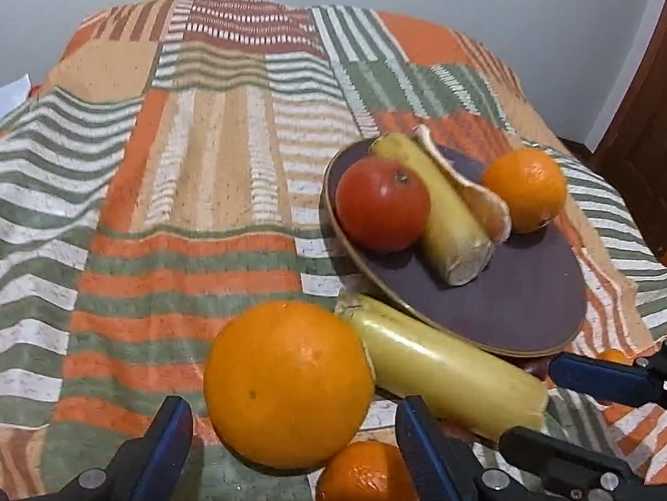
(1) How wide do my fingers need to spread to hold the tomato at 383,204 (centimeters)? Tell me briefly.
Solution: Maybe 4.9 cm.
(2) distance from camera to the tomato at 383,204 (centimeters)? Tell me briefly.
Solution: Somewhere near 17.8 cm.
(3) What does the orange at 289,388 measure across (centimeters)? Tell me briefly.
Solution: roughly 6.1 cm
